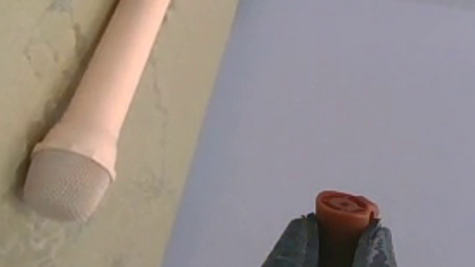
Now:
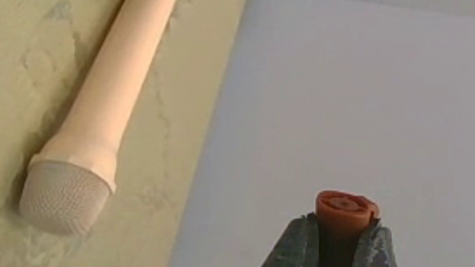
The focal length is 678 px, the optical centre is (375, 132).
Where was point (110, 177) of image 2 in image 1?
[110, 165]
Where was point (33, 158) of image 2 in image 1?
[36, 146]
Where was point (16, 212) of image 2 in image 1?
[20, 198]
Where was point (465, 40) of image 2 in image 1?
[457, 32]
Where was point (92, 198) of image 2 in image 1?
[93, 185]
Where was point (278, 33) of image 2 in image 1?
[273, 24]
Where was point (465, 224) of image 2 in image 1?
[456, 212]
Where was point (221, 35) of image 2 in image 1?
[217, 26]
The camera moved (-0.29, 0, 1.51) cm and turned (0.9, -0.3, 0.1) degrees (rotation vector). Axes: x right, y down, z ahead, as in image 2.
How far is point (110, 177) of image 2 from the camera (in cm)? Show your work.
Match in image 1: (110, 165)
Lens distortion: small
With the camera's turn undone = (110, 165) rotated by (-0.9, 0.3, -0.1) degrees = (114, 176)
Shift in x = 114 − 110 = 4 px, too small to triangulate
Depth ≈ 39.8 cm
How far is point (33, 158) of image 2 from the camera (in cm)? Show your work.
Match in image 1: (36, 146)
Lens distortion: small
With the camera's turn undone = (36, 146) rotated by (-0.9, 0.3, -0.1) degrees = (40, 157)
Shift in x = 40 − 33 = 7 px, too small to triangulate
Depth ≈ 38.6 cm
